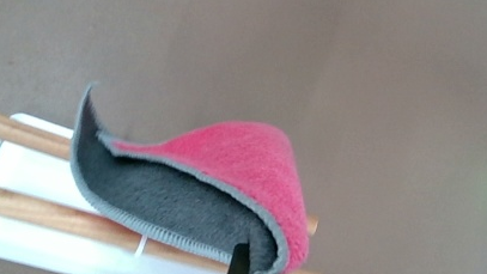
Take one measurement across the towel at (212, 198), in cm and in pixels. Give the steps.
Physical size ≈ 9.1 cm
Endpoints: (71, 168), (305, 218)
Size in pixels = √((305 − 71)² + (218 − 168)²) = 239 px
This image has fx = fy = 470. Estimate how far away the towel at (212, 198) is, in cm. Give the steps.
Distance from the camera = focal length × physical size / size in pixels = 470 × 9.1 / 239 = 17.9 cm
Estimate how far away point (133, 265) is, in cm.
37.8
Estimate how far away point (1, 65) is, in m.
0.382
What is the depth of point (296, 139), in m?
0.466
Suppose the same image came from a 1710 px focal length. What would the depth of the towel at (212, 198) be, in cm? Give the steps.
Distance from the camera = focal length × physical size / size in pixels = 1710 × 9.1 / 239 = 65.1 cm
